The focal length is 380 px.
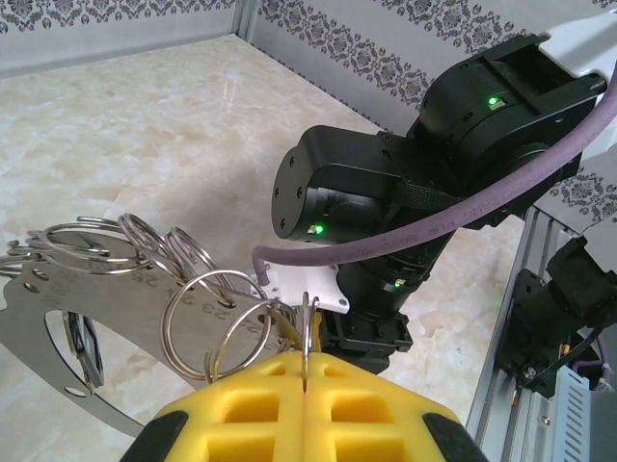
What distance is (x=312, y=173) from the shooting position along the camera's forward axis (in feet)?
0.649

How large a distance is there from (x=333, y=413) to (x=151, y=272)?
9.9cm

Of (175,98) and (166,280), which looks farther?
(175,98)

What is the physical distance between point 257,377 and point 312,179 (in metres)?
0.136

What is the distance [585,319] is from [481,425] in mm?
168

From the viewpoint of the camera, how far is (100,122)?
0.505m

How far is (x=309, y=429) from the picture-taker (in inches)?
2.36

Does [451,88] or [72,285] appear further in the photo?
[451,88]

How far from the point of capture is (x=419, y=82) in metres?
0.732

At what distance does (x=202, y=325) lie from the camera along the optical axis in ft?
0.497

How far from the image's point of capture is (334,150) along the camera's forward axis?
203 mm

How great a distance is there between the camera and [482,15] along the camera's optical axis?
625 millimetres

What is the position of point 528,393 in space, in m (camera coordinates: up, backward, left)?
(-0.181, -0.426, -0.258)

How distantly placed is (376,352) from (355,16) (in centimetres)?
69.1

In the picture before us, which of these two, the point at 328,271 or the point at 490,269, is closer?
the point at 328,271

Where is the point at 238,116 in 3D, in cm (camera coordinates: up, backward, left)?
(19.1, -61.6, 10.3)

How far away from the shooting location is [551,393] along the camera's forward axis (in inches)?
16.92
